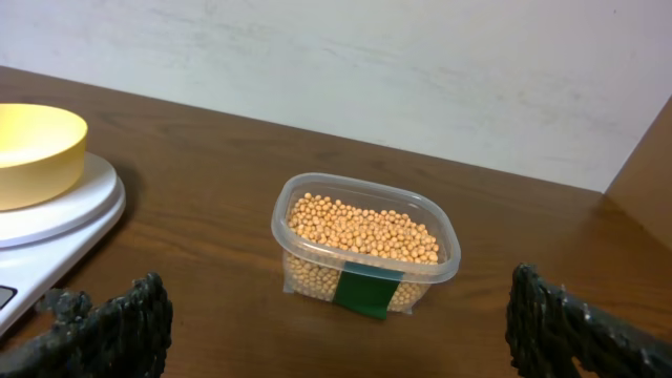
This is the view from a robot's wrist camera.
Which of these two is further from the camera: the pale wall at <368, 63>, point <441, 354>?
=> The pale wall at <368, 63>.
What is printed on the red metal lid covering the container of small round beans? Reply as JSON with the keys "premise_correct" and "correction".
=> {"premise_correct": false, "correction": "The container of beans has no red metal lid; it is open at the top."}
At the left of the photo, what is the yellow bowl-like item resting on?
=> a white scale-like device
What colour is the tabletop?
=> dark brown
Point <630, 34> vs point <596, 172>: is the first one farther from the camera?
=> No.
